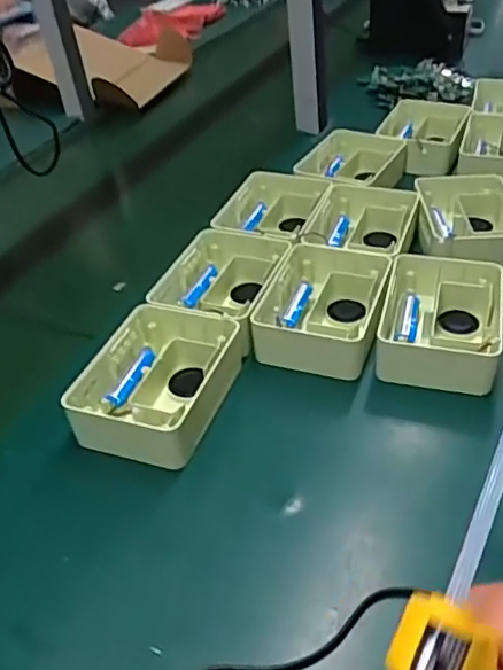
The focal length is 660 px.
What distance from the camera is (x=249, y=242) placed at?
71.0 cm

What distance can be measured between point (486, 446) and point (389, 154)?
466 millimetres

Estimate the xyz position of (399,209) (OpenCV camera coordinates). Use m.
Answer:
(0.170, -0.144, 0.753)

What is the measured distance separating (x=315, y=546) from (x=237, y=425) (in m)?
0.128

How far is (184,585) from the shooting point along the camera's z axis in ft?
1.478

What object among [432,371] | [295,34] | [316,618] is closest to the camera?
[316,618]

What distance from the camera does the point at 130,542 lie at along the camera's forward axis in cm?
47.8

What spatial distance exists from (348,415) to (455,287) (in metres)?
0.173

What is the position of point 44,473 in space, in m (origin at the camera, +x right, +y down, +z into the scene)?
(-0.169, 0.113, 0.540)

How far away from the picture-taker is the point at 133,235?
4.610 feet

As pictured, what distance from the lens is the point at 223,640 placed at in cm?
41.7

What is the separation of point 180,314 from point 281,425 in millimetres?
144

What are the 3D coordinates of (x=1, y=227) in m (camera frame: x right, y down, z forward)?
(-0.533, -0.229, 1.433)

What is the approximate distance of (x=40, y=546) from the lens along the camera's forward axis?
48.2 cm

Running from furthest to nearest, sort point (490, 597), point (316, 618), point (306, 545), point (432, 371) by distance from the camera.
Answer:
point (432, 371) > point (306, 545) > point (316, 618) > point (490, 597)

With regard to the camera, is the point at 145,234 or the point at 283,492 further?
the point at 145,234

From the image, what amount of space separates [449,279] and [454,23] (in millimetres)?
831

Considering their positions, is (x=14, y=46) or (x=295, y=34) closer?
(x=295, y=34)

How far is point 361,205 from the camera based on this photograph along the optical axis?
77.4 centimetres

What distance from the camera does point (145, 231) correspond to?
139.3 cm

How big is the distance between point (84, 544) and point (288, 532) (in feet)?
0.489

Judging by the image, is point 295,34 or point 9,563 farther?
point 295,34

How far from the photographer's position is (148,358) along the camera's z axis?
1.965 ft
